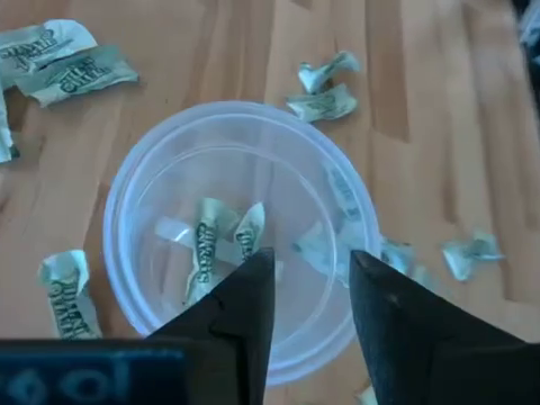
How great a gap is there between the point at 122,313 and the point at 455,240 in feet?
0.813

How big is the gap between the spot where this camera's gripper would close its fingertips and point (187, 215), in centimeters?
12.3

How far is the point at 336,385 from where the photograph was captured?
0.706ft

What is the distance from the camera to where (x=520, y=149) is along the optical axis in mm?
364

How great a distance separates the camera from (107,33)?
0.237m

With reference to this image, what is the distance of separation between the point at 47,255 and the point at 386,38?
0.327 meters

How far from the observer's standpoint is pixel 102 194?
0.204m

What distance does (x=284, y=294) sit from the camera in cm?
22.2

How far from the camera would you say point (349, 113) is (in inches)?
11.49

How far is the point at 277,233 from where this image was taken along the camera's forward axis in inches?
9.21

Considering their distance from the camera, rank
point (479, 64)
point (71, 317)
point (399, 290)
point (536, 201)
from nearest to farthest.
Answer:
1. point (399, 290)
2. point (71, 317)
3. point (536, 201)
4. point (479, 64)

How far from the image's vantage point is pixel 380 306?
0.084 metres

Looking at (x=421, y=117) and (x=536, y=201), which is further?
(x=536, y=201)

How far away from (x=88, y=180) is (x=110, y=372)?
189 millimetres

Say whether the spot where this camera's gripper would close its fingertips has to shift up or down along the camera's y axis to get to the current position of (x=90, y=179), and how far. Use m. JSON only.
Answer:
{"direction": "up", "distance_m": 0.033}

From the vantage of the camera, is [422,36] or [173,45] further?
[422,36]

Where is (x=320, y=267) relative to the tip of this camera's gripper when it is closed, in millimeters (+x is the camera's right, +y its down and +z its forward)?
(18, 22, 128)

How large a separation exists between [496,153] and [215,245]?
295 mm

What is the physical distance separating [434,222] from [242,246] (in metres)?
0.163

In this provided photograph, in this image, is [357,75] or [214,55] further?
[357,75]

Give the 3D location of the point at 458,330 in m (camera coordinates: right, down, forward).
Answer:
(0.032, 0.022, 0.061)

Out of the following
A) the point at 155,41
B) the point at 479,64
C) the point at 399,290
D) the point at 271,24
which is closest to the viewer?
the point at 399,290

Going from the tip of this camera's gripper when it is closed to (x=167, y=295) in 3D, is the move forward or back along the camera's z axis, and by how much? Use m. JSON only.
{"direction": "forward", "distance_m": 0.088}

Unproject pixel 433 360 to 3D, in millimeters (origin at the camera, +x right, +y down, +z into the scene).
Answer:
(29, 28, 62)

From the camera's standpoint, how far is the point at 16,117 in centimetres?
20.0

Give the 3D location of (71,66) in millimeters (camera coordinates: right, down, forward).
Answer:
(-116, -79, 217)

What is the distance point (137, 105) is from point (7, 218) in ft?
0.311
